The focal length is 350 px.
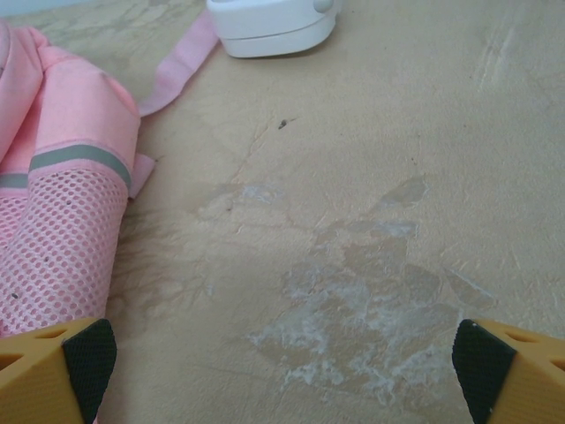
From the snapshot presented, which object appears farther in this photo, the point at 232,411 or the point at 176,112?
the point at 176,112

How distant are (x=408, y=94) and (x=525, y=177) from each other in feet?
0.277

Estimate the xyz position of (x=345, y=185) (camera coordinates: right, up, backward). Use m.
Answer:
(0.034, 0.013, -0.184)

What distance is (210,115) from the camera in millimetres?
234

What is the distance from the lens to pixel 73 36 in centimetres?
33.2

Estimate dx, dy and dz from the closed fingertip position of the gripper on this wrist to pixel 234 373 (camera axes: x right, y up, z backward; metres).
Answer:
(-0.019, -0.031, -0.044)

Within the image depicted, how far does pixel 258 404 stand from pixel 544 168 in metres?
0.175

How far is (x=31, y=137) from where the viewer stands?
17.9 cm

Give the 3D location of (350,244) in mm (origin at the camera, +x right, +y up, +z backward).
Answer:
(33, -16, -164)

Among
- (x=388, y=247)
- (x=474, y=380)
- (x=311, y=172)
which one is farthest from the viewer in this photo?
(x=311, y=172)

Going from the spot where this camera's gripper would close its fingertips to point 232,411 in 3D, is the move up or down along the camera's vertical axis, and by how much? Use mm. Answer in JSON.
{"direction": "down", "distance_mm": 42}

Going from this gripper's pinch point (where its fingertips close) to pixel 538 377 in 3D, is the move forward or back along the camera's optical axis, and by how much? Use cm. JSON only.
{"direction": "back", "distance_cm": 2.9}

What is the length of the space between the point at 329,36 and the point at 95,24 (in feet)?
0.784

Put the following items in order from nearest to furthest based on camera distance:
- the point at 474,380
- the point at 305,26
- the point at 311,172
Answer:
the point at 474,380, the point at 311,172, the point at 305,26

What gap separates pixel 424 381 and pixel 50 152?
0.184 meters

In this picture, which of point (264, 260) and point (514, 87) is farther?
point (514, 87)

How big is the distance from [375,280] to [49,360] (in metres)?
0.120

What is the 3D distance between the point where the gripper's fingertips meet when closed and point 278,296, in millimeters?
60

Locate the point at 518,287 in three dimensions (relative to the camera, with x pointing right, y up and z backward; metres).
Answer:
(0.098, -0.032, -0.141)

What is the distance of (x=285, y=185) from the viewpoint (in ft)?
0.622

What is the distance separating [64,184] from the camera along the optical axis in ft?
0.486

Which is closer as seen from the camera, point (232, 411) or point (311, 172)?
point (232, 411)

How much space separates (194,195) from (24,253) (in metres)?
0.083

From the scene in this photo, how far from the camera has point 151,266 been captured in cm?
17.2

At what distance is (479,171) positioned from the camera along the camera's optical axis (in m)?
0.177

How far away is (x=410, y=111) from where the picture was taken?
0.210 meters

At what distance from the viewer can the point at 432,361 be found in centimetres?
13.0
